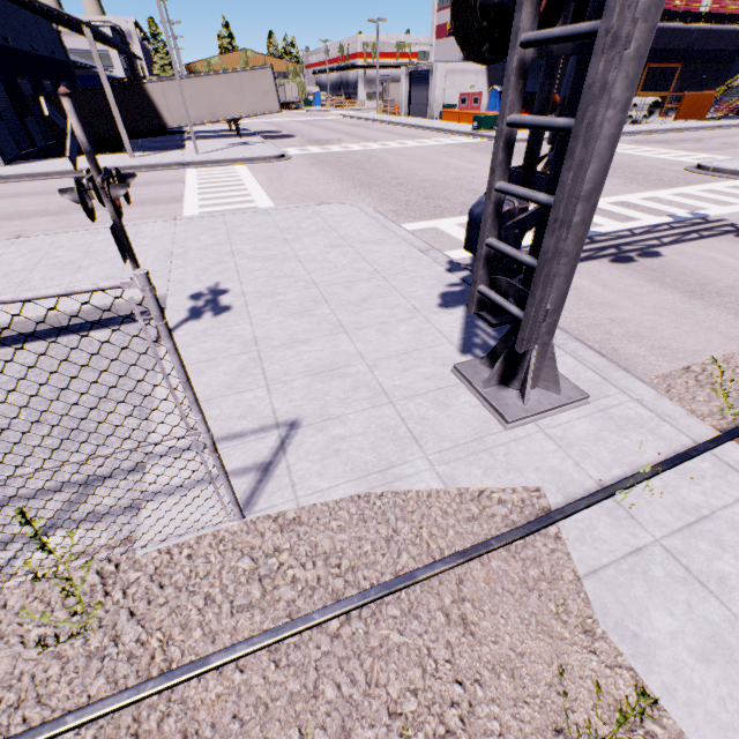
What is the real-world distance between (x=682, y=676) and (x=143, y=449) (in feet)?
15.4

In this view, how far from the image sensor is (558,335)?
514 cm

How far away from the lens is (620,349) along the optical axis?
5355mm

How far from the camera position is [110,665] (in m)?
2.19

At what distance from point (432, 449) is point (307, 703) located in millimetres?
2104

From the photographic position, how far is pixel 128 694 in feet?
6.72

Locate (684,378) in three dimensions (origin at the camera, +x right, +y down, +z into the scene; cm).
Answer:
(403, 11, 473)

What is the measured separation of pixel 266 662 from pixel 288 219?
32.5 feet

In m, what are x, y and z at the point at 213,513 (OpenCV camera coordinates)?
(-1.31, 1.20, 3.08)

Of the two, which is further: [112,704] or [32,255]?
[32,255]

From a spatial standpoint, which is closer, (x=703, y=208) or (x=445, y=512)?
(x=445, y=512)

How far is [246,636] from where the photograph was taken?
2.30m

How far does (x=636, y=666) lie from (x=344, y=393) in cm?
318

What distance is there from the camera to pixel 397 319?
5625mm

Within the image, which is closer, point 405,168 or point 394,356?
point 394,356

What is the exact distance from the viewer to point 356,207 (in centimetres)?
1103

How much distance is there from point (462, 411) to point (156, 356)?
2.99 m

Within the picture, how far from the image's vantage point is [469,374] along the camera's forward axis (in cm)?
435

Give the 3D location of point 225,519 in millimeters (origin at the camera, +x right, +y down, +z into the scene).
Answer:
(-1162, 1209, 2986)

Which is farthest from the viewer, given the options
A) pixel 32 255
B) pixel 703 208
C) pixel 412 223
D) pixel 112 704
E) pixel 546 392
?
pixel 703 208

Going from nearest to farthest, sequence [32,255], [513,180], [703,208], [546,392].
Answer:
[546,392]
[513,180]
[32,255]
[703,208]

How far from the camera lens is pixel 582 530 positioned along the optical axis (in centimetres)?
291

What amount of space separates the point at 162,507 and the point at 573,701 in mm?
3168
